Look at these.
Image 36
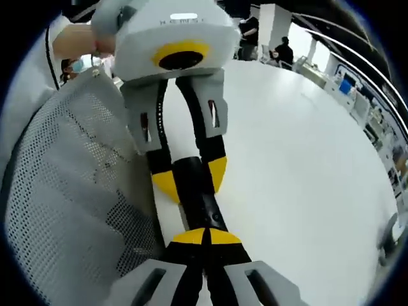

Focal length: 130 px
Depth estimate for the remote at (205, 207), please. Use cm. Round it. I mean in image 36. 15
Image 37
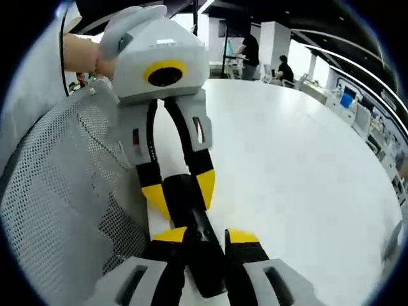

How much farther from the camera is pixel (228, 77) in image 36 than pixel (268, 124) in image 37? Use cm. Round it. 11
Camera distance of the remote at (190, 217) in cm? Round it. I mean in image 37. 15
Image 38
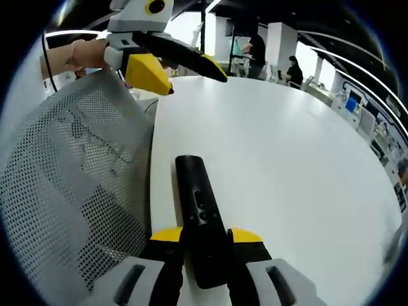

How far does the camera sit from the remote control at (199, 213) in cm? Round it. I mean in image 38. 12
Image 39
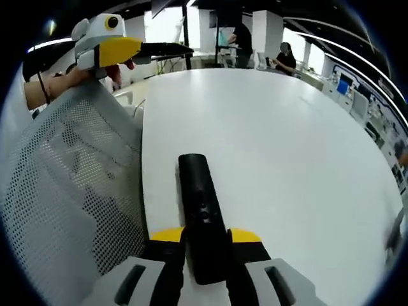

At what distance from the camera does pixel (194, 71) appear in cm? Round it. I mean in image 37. 9
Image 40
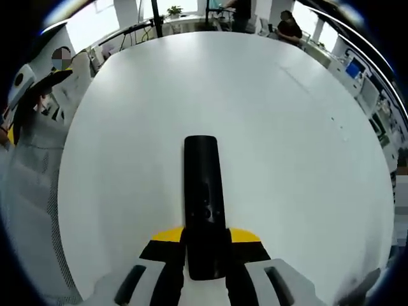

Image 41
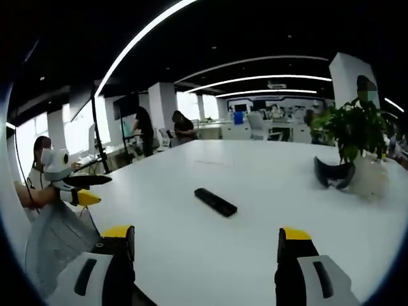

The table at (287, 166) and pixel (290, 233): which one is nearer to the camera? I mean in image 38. pixel (290, 233)
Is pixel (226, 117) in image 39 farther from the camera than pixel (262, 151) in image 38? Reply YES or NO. YES
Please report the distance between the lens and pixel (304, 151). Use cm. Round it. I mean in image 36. 22
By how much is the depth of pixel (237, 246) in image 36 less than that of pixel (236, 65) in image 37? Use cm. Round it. 149
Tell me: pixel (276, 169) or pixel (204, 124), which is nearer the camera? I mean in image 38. pixel (276, 169)
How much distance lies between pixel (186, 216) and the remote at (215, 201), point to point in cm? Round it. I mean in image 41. 8
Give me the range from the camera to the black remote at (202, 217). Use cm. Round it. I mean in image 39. 11
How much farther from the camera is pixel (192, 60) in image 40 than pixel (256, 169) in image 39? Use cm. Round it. 8
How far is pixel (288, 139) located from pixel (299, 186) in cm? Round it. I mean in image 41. 205
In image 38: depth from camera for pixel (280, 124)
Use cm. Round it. 29
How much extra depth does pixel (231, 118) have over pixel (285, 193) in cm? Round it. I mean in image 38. 13
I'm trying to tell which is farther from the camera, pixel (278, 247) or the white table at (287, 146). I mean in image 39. white table at (287, 146)
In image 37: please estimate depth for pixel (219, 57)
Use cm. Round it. 251
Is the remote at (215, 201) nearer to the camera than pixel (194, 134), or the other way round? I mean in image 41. remote at (215, 201)
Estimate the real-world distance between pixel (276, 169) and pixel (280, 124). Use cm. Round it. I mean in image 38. 17
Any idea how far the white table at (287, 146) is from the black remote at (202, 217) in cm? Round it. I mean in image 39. 20
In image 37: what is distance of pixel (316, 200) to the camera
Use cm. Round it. 16
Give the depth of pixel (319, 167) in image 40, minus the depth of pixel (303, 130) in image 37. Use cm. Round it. -16
